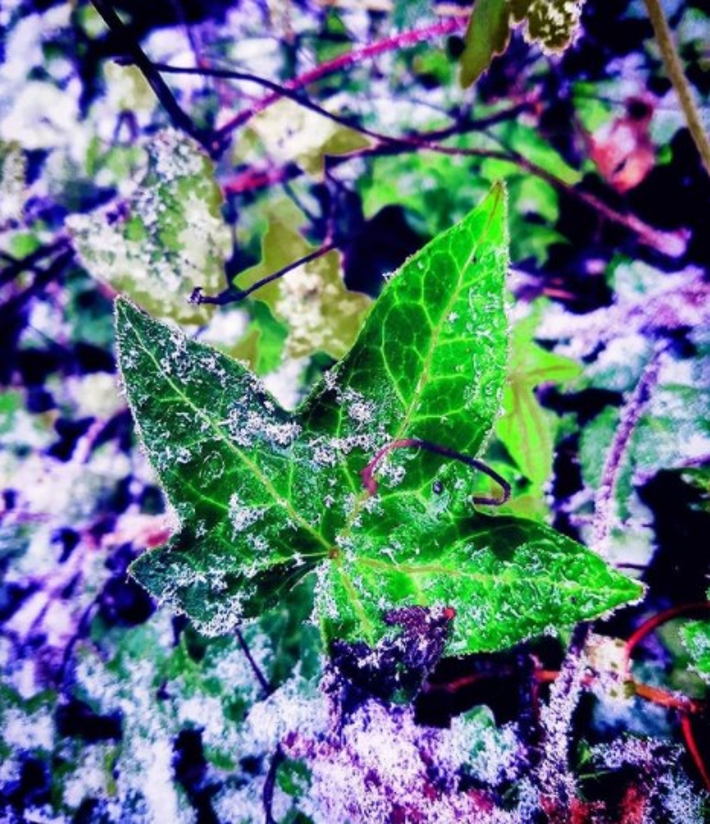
Prompt: What distance is the curved dark stem seen at column 444, row 453 from the camera at? Use cm.
Response: ~8.0 cm.

